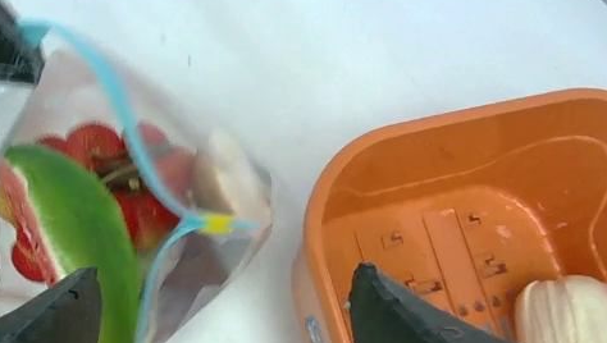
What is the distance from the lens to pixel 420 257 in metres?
0.49

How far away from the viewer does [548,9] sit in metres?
0.66

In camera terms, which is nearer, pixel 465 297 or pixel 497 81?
pixel 465 297

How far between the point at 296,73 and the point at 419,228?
0.20 m

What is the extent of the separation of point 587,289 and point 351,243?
0.18m

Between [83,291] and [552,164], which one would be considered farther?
[552,164]

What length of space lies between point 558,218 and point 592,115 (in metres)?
0.12

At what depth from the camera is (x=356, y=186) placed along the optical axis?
1.367 feet

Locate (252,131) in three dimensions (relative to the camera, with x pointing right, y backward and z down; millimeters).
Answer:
(-51, -530, -39)

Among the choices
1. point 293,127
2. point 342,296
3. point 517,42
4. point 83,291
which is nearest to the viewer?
point 83,291

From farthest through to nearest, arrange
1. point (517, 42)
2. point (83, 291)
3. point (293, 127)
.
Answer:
1. point (517, 42)
2. point (293, 127)
3. point (83, 291)

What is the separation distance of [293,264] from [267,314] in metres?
0.06

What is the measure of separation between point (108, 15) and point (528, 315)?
1.563ft

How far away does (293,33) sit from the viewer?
58.5cm

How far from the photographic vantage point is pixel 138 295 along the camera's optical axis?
24.5cm

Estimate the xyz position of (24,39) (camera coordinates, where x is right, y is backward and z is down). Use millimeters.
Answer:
(-110, -206, -53)

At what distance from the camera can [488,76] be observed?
1.998ft

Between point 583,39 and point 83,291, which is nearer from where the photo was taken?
point 83,291

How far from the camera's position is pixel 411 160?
0.41 metres

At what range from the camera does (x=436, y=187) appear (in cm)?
49.3

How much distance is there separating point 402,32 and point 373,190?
0.781 feet

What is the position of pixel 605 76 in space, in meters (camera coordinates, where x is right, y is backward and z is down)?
(0.316, -0.637, -0.100)

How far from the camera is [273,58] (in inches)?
22.39
